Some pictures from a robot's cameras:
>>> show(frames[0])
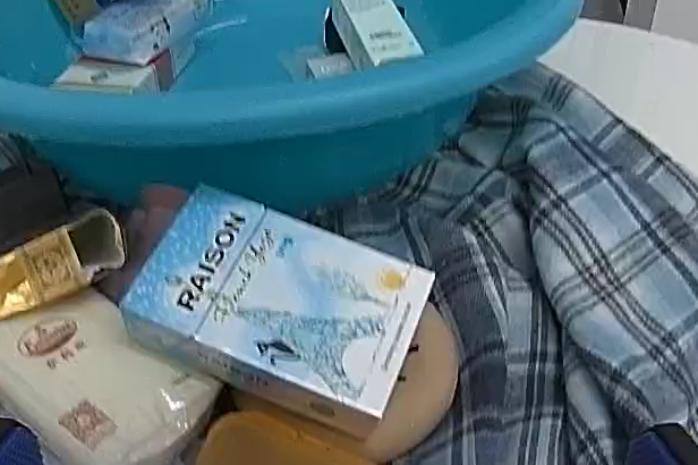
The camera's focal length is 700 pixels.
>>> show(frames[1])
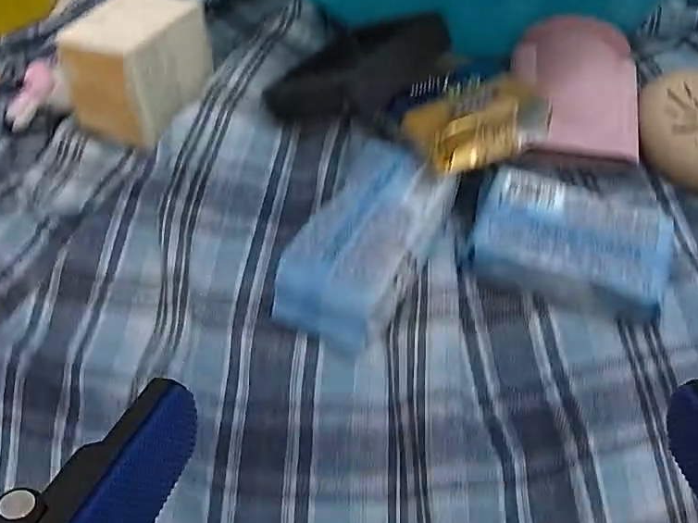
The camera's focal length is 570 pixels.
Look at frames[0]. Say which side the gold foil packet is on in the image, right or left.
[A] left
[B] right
[A] left

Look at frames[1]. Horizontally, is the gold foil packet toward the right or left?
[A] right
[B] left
[A] right

